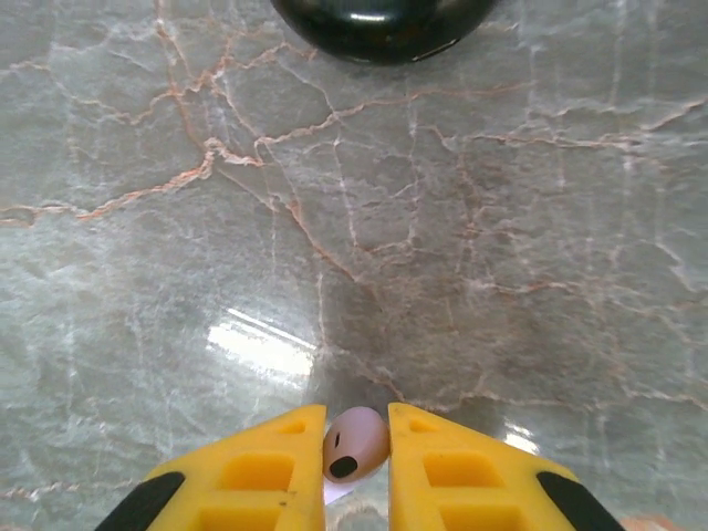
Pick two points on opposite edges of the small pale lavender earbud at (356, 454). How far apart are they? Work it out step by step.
Physical size ≈ 1.4 cm
Endpoints: (356, 407), (356, 480)
Size in the image = 480 - 407 = 73 px
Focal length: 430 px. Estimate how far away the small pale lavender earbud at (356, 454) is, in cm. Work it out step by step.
Depth = focal length * physical size / size in the image = 430 * 1.4 / 73 = 8.2 cm
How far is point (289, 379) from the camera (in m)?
0.11
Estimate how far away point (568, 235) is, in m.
0.09
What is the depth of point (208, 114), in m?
0.10
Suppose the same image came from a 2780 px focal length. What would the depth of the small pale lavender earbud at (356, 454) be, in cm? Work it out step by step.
Depth = focal length * physical size / size in the image = 2780 * 1.4 / 73 = 53.3 cm
